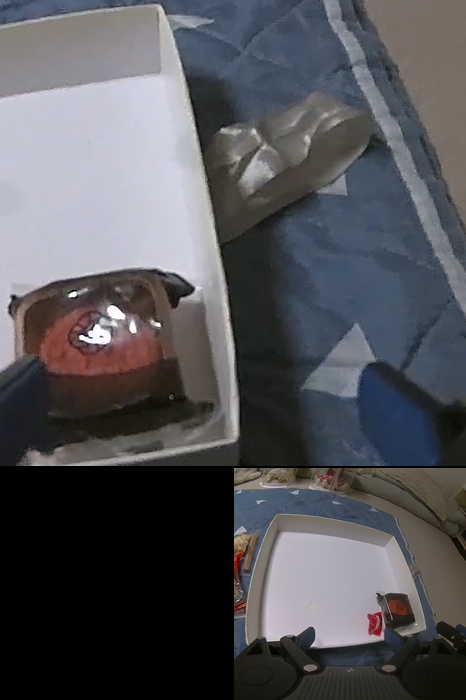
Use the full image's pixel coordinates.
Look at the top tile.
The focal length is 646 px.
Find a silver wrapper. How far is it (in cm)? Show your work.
Position in the image: (281, 158)
Edge pixels: (261, 119), (305, 196)
Size in the image = √((305 − 261)² + (196 − 119)²) = 89 px
Physical size ≈ 5.0 cm
Distance = focal length × physical size ÷ size in the image = 646 × 5.0 ÷ 89 = 36.3 cm
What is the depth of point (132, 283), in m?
0.273
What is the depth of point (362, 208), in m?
0.340
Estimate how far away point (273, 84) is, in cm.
41.0
